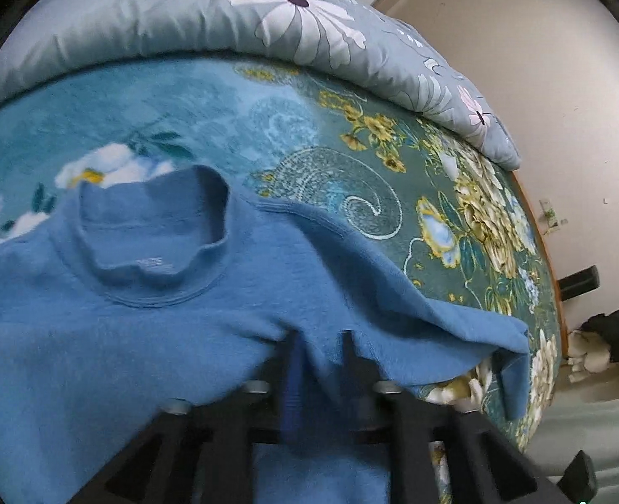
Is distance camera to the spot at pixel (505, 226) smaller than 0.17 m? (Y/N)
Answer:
N
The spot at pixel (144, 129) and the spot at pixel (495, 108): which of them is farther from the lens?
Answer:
the spot at pixel (495, 108)
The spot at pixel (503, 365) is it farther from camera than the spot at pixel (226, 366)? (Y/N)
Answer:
Y
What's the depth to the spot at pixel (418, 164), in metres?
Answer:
about 0.308 m
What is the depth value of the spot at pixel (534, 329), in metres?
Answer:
about 0.358 m
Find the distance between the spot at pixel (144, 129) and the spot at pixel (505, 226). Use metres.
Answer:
about 0.603 m
